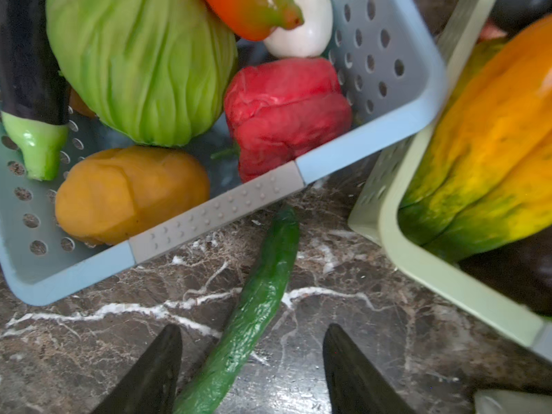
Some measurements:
[request] Can you tell which is nearer the fingertips, the green cucumber at (256,301) or the eggplant at (30,71)?
[reply] The green cucumber.
[request] Should you shift left or right to be lined up with the blue basket at (216,211)?
[reply] Left.
[request] tcp to the blue basket at (216,211) along the approach axis, how far
Measure in metres.
[reply] ~0.025 meters.
[request] Gripper vs the blue basket at (216,211) in the camera picture: move up or move down to point straight at it?
[reply] Up.
